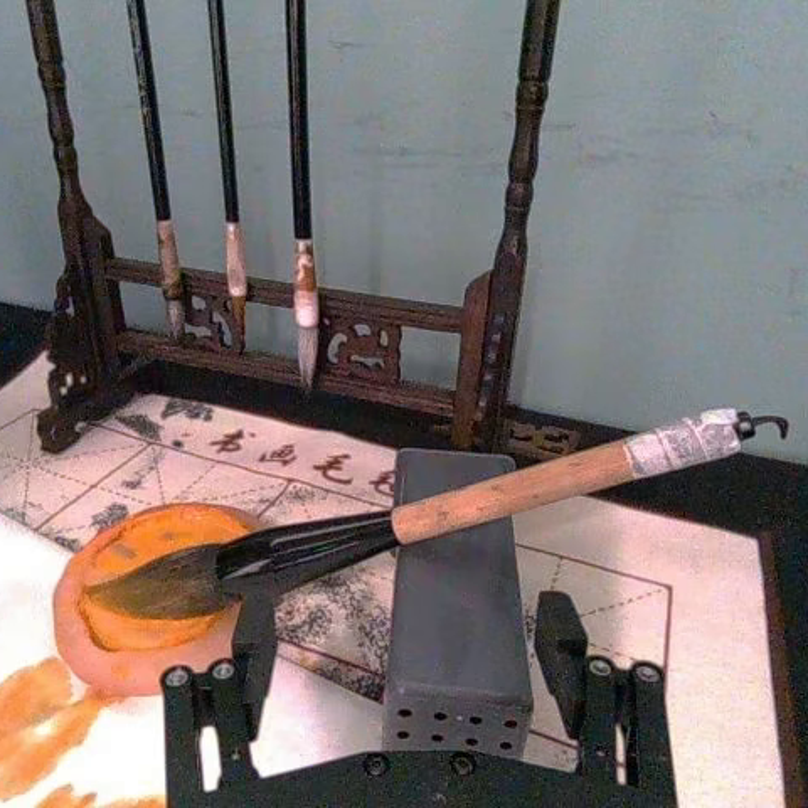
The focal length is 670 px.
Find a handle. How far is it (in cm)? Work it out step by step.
Pixel: (701, 438)
Opposite edges: (396, 532), (739, 427)
Size in pixels = √((739 − 396)² + (532 − 427)²) = 359 px
True size ≈ 11.2 cm
Distance = focal length × true size / size in pixels = 670 × 11.2 / 359 = 20.9 cm
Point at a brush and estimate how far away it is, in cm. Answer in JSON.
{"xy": [191, 581], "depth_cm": 26.0}
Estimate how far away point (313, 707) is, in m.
0.250
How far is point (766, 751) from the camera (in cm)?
23.6
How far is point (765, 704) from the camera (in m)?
0.252
